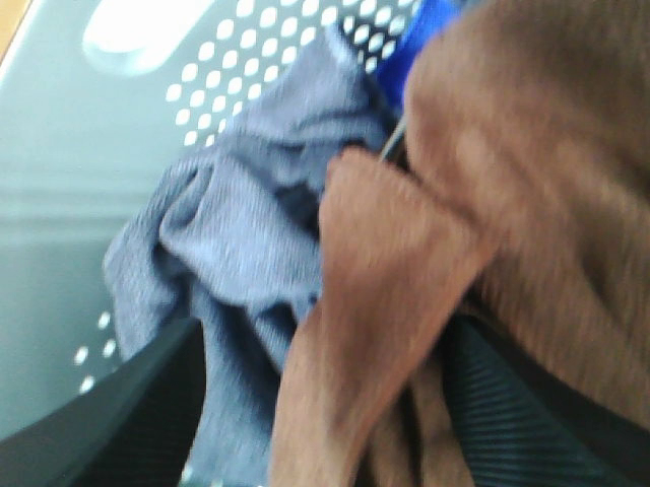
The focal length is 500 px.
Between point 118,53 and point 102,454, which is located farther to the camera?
point 118,53

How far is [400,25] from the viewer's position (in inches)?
7.29

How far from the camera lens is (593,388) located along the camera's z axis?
4.22 inches

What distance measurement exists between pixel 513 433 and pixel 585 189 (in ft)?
0.212

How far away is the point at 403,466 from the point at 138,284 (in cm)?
10.0

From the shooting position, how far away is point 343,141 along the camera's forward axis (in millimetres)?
188

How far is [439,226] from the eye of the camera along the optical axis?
12.4 centimetres

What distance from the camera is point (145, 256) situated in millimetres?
169

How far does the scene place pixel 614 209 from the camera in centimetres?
11.9

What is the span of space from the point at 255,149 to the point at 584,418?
134mm

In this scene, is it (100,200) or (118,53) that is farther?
(100,200)

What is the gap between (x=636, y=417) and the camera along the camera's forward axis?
0.338 feet

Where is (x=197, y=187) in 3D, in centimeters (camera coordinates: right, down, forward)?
(-4.5, -1.2, 18.1)

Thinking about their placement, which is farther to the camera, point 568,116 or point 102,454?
point 568,116

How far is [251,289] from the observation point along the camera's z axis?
178mm

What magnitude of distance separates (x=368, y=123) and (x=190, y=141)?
7.0cm

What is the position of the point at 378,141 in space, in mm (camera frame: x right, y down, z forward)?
(21, -31, 193)
